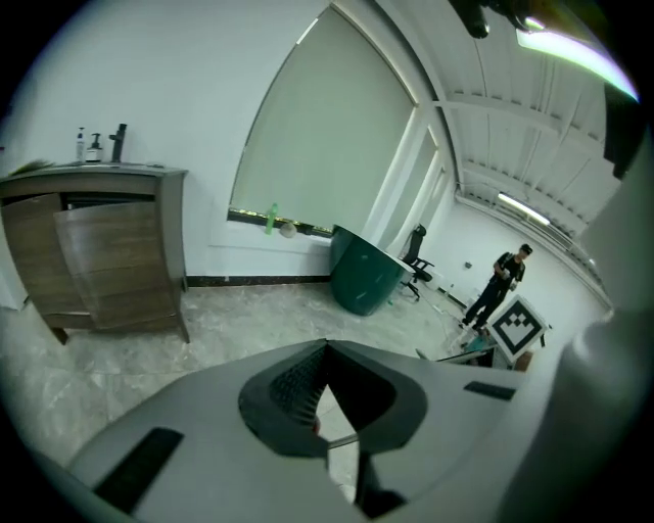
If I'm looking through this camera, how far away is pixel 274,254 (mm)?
1201 millimeters
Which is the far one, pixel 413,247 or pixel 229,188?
Pixel 413,247
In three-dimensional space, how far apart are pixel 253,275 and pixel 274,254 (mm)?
235 millimeters
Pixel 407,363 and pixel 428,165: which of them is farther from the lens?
Pixel 428,165
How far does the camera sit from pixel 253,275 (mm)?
1178 millimeters
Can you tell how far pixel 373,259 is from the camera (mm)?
1023 millimeters
